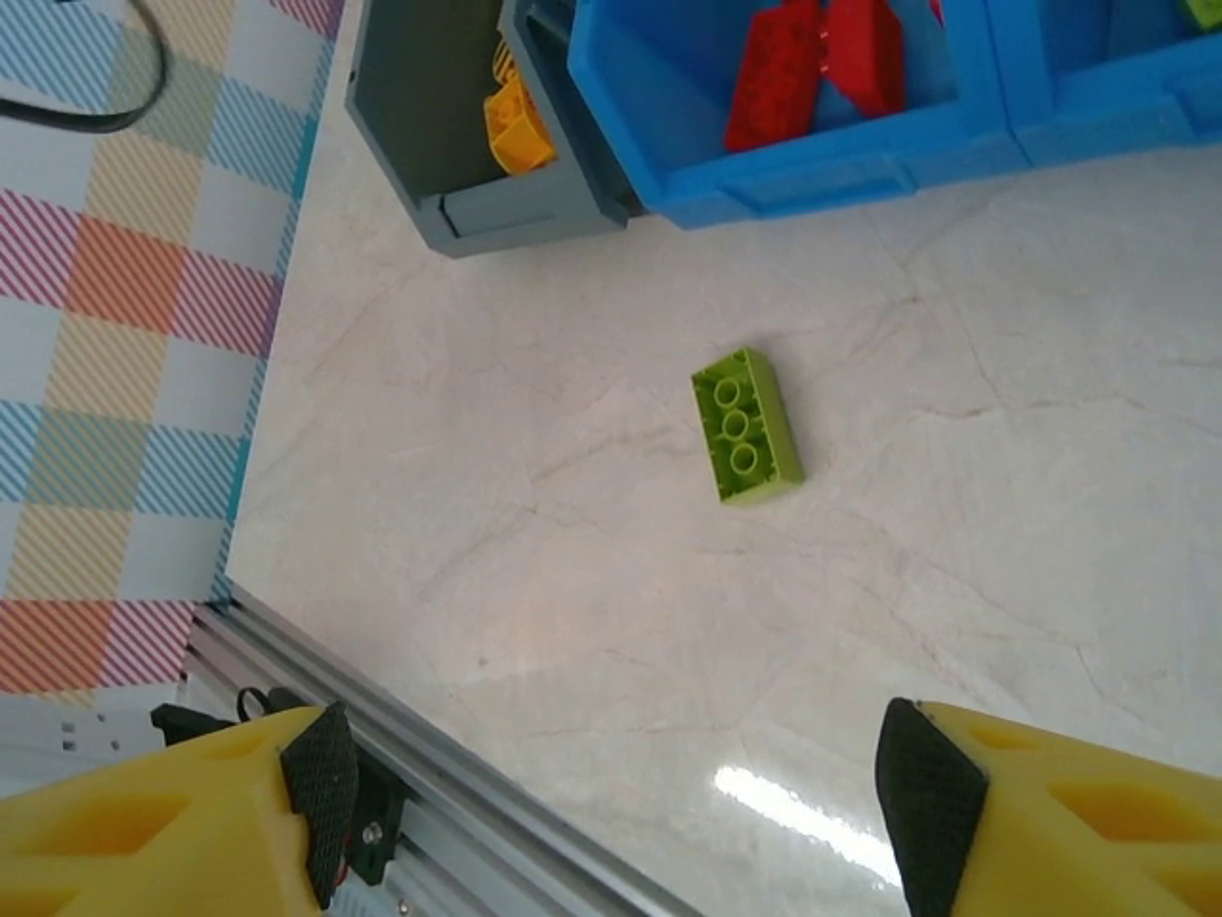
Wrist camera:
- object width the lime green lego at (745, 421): 3.6 cm
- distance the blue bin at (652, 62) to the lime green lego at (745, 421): 16.5 cm
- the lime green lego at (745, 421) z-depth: 32.6 cm
